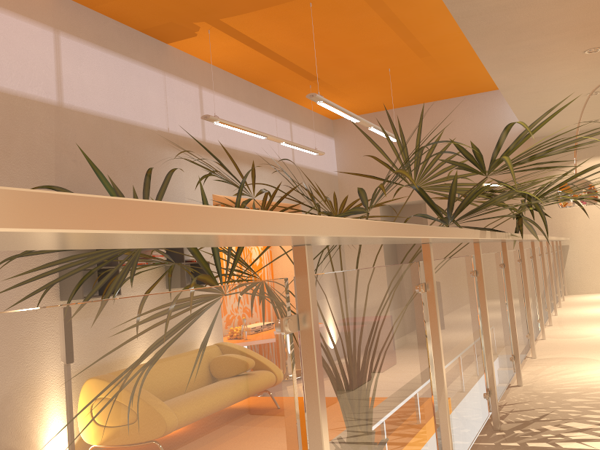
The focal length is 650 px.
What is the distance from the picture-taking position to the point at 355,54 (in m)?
8.34

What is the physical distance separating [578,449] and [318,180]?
8730mm

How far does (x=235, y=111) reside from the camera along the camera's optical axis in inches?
342

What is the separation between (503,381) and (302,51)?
5.57 meters

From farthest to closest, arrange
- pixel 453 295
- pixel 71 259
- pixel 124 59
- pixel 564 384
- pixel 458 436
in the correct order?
pixel 124 59 > pixel 564 384 > pixel 71 259 > pixel 453 295 > pixel 458 436

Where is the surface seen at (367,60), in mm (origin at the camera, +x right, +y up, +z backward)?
(911, 2219, -8626)

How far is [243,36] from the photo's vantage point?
24.1 ft

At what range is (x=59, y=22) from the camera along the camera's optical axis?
5.87m

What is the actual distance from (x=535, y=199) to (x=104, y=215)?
2.70 m

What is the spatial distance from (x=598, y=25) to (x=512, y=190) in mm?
3647

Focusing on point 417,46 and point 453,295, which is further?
point 417,46

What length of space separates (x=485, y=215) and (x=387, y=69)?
3.29 m

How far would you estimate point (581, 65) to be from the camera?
6.47 m

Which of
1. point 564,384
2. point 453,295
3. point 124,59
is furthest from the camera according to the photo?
point 124,59

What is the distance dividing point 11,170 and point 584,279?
8579mm

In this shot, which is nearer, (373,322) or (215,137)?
(373,322)

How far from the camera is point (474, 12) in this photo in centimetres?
479

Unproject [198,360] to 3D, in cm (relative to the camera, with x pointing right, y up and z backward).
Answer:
(-14, -19, -93)

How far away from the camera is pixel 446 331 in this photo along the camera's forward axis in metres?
2.38

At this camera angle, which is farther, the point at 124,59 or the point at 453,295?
the point at 124,59

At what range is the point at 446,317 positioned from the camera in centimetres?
240

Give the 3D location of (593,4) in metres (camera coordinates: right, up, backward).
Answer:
(2.20, 1.66, -4.81)

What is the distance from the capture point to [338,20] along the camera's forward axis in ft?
23.4
